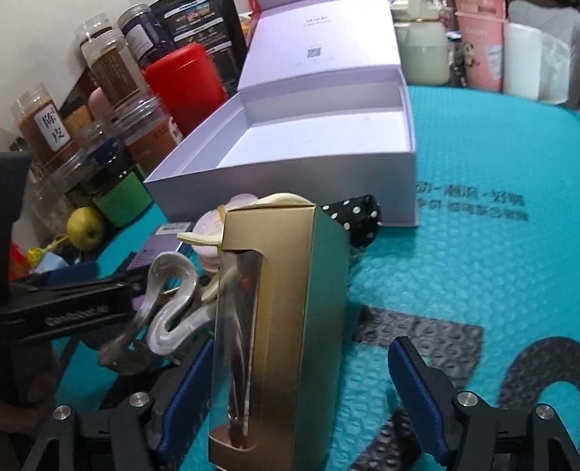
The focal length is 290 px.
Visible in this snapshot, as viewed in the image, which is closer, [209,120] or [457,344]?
[457,344]

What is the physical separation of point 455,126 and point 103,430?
0.361 metres

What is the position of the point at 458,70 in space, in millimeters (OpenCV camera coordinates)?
(335, -347, 453)

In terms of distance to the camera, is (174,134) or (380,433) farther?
(174,134)

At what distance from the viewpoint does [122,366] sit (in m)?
0.139

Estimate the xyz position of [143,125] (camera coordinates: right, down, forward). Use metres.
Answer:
(-0.180, -0.138, 0.309)

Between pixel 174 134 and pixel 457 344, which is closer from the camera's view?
pixel 457 344

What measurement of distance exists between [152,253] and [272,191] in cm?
12.4

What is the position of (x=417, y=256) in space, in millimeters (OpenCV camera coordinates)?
(80, 12, 171)

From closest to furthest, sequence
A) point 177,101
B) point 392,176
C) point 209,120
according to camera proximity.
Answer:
point 392,176 < point 209,120 < point 177,101

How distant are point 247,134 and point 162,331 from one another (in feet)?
1.012

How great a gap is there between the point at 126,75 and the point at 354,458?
0.427m

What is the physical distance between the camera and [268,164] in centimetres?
18.9

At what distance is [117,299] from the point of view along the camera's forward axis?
139 millimetres

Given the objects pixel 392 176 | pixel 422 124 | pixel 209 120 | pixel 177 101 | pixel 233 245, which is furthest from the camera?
pixel 177 101

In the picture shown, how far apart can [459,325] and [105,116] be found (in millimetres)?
453

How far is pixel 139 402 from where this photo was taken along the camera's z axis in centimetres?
6.6

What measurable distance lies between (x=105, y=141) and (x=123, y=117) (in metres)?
0.049

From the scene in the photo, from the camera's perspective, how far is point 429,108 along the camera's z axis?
310 mm

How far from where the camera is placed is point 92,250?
0.311 m

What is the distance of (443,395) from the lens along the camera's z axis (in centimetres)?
6.2

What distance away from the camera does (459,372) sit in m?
0.113

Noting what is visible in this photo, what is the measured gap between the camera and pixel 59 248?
32.5cm
